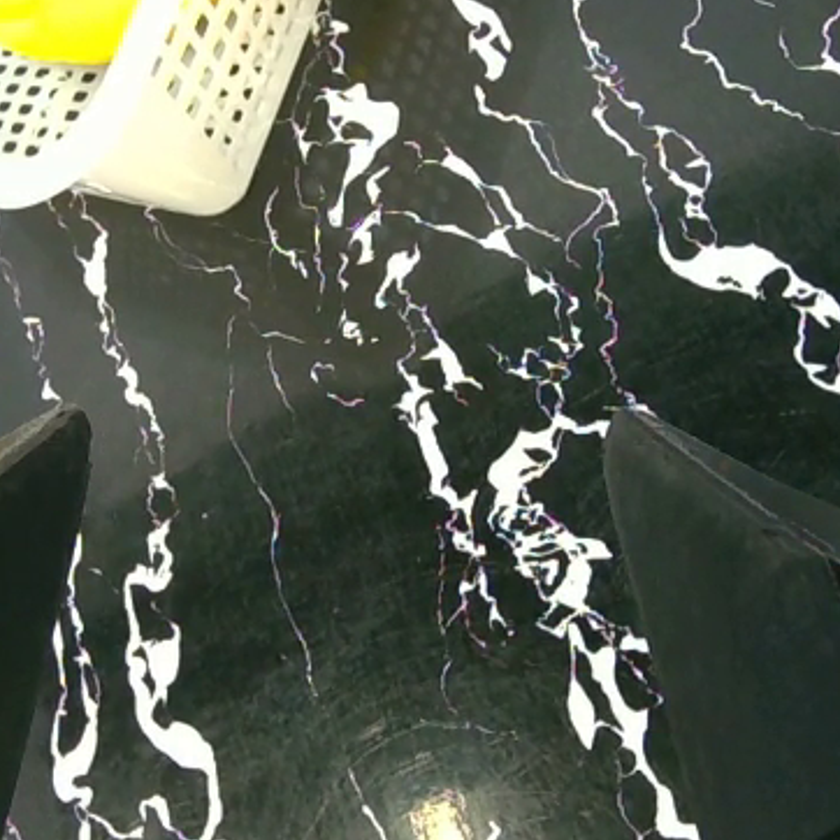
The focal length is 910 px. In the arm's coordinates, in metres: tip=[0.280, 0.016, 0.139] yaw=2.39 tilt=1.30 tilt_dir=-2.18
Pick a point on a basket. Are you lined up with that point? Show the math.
Basket: at (230, 52)
Where the gripper would land if it went straight down: (565, 539)
Offset right in the picture ≈ -0.078 m
Offset up in the picture ≈ 0.155 m
Picture right, in the arm's axes = (cos(yaw), sin(yaw)) = (cos(2.39), sin(2.39)) = (-0.731, 0.683)
Picture up, in the arm's axes = (-sin(yaw), cos(yaw)) = (-0.683, -0.731)
Move = offset right * picture right + offset up * picture up = -0.078 * (-0.731, 0.683) + 0.155 * (-0.683, -0.731) = (-0.049, -0.167) m
New position = tip + move = (0.280, 0.016) + (-0.049, -0.167) = (0.231, -0.151) m
Length of the move = sqrt((-0.049)^2 + (-0.167)^2) = 0.174 m
Lined up (within 0.02 m)? 0.174 >= 0.02, so no
